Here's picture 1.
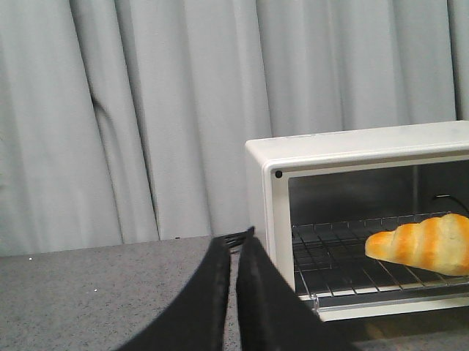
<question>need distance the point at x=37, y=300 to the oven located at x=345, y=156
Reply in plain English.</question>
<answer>My estimate is 49.3 centimeters.</answer>
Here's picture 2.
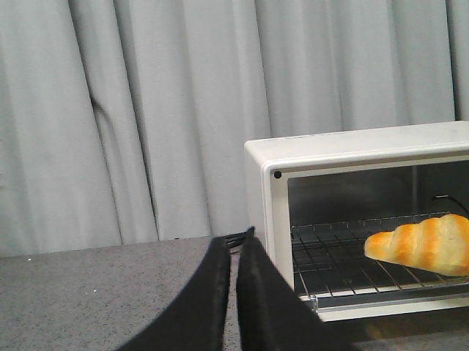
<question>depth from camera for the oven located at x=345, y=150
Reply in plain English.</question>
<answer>The camera is 39.3 centimeters from the oven located at x=345, y=150.</answer>
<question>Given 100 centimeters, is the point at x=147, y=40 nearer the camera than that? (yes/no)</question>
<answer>Yes</answer>
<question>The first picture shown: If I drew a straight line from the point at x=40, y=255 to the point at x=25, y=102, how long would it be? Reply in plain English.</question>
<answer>About 29.5 centimeters, straight-line.</answer>
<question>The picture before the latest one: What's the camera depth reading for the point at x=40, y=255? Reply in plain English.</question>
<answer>I'd estimate 70.9 centimeters.</answer>
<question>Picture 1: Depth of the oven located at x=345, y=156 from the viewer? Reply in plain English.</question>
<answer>I'd say 36.6 centimeters.</answer>
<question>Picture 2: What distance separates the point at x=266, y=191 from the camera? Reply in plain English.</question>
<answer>Roughly 37.0 centimeters.</answer>
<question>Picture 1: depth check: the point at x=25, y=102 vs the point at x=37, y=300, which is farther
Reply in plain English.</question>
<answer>The point at x=25, y=102 is deeper.</answer>
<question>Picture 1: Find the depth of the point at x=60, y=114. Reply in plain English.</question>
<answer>68.0 centimeters.</answer>
